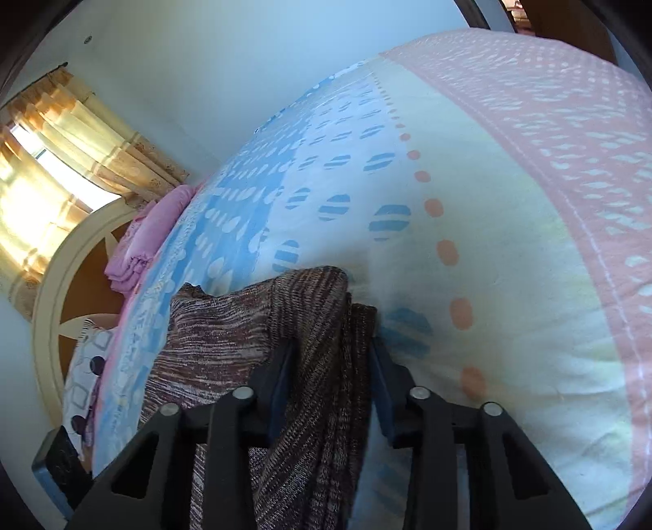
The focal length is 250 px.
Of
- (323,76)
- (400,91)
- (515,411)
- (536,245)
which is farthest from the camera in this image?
(323,76)

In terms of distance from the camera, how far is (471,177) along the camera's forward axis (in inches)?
4.92

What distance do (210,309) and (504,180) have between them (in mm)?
207

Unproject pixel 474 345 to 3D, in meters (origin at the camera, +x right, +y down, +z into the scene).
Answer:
(0.057, 0.025, 0.084)

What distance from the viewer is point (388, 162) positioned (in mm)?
182

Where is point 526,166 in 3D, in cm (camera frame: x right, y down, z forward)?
(11.7, -6.8, 10.2)

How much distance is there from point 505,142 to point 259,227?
242 millimetres

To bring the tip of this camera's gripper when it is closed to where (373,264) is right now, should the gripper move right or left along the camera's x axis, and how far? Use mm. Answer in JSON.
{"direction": "right", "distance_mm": 23}

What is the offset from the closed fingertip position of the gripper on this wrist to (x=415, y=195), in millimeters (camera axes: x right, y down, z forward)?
(53, -91, 17)

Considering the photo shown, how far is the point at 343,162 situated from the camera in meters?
0.23

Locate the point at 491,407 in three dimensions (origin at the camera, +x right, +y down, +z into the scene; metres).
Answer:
(0.052, 0.040, 0.060)

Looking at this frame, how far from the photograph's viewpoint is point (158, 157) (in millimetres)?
1386

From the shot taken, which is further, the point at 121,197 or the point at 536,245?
the point at 121,197

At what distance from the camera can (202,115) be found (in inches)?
65.30

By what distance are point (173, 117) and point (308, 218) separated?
248.8 centimetres

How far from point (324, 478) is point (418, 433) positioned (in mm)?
49

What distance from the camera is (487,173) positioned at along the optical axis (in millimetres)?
119

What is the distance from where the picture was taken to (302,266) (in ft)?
0.58

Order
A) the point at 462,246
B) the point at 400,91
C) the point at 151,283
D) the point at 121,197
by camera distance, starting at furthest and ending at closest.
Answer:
the point at 121,197
the point at 151,283
the point at 400,91
the point at 462,246

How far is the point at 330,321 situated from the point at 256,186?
0.33 metres

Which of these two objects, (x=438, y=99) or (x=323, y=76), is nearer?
(x=438, y=99)

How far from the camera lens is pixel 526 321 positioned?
0.07m

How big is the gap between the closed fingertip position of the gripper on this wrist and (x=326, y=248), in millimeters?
72

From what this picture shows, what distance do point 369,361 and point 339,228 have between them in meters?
0.10

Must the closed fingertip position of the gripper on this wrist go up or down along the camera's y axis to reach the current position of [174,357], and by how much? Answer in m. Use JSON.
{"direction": "down", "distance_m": 0.023}

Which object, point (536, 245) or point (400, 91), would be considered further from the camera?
point (400, 91)

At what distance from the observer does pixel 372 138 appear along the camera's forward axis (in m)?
0.22
